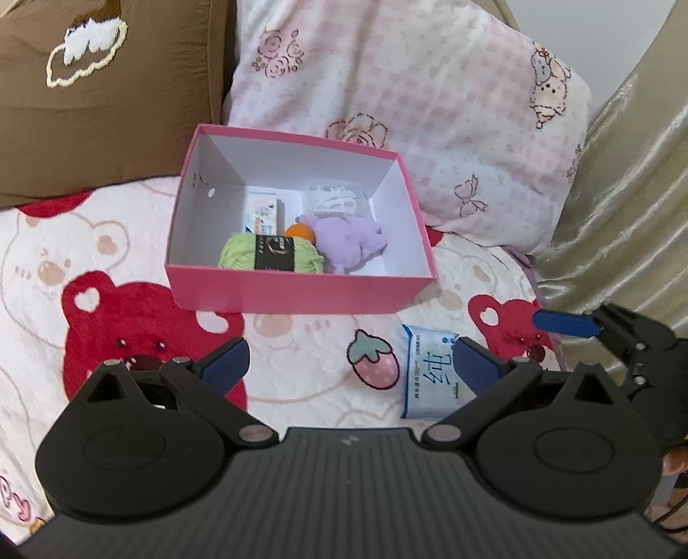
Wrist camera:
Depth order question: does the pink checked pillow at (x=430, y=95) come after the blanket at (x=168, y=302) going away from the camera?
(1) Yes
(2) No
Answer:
(1)
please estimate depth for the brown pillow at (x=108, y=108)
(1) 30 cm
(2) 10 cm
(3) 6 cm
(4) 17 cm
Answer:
(1)
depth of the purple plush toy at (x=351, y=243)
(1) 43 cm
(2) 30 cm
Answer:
(1)
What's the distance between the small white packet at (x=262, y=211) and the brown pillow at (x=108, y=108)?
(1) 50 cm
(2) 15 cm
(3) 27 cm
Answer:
(3)
